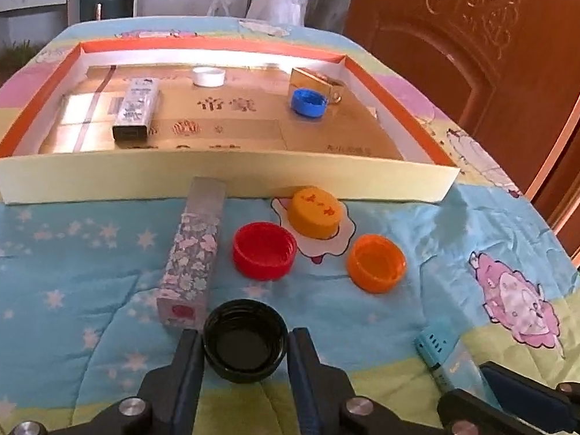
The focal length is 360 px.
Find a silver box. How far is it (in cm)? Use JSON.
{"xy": [134, 108], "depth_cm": 23.4}
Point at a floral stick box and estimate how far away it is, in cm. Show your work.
Pixel: (193, 257)
Endpoints: (171, 249), (216, 257)
Span in pixels = sqrt((216 - 171)^2 + (257 - 249)^2) = 46 px
Physical span: about 2.0 cm
Depth = focal length * physical span / span in pixels = 360 * 2.0 / 46 = 15.7 cm
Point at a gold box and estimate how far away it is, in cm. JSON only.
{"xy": [311, 82], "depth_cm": 30.7}
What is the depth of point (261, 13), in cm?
130.5
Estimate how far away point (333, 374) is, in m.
0.094
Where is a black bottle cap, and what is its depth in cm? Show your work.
Pixel: (246, 347)
Endpoints: (241, 383), (248, 299)
Span in pixels = sqrt((248 - 241)^2 + (383 - 299)^2) = 84 px
Physical span: about 3.1 cm
Depth = focal length * physical span / span in pixels = 360 * 3.1 / 84 = 13.3 cm
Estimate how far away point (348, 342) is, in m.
0.149
